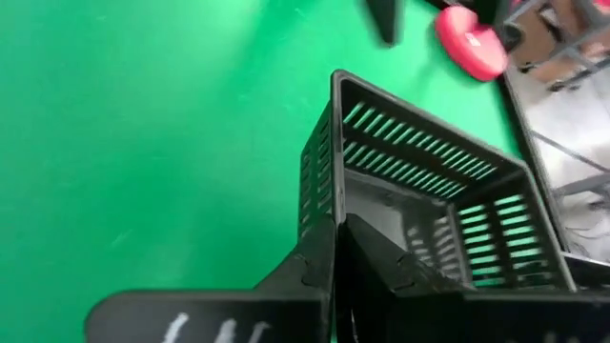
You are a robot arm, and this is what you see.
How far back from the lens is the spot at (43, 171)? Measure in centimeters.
18.0 centimeters
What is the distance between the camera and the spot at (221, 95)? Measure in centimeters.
26.1 centimeters
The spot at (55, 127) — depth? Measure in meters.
0.192 meters
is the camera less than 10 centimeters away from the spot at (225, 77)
No
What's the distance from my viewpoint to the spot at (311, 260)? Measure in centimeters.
6.9 centimeters
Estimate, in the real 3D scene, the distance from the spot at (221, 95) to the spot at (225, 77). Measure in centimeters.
2.1 centimeters
